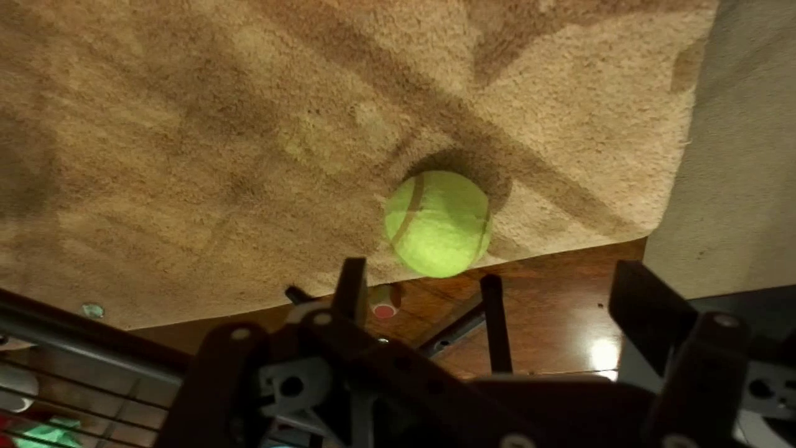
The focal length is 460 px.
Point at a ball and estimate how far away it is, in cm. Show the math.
Position in the image: (438, 224)
Opposite edges: (437, 170), (437, 277)
Apparent span = 277 - 170 = 107 px
Real span ~ 6.1 cm
Distance = focal length * real span / apparent span = 460 * 6.1 / 107 = 26.2 cm
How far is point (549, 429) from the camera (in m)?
0.083
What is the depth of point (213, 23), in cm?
22.5
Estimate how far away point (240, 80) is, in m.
0.245
